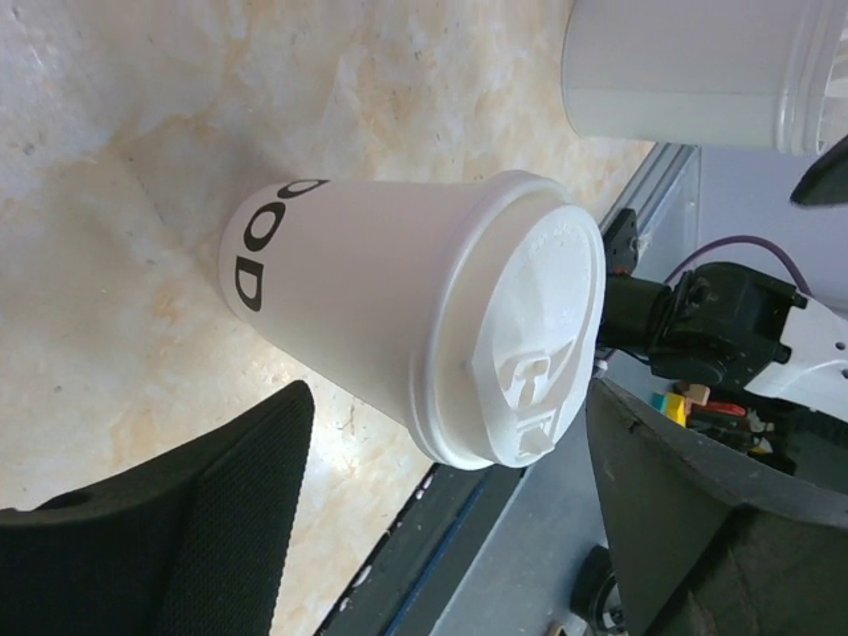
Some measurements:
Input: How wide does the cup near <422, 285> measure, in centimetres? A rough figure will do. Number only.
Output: 8
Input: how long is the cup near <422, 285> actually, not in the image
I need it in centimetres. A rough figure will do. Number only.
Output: 11
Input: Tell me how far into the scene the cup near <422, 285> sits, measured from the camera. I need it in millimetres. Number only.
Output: 139
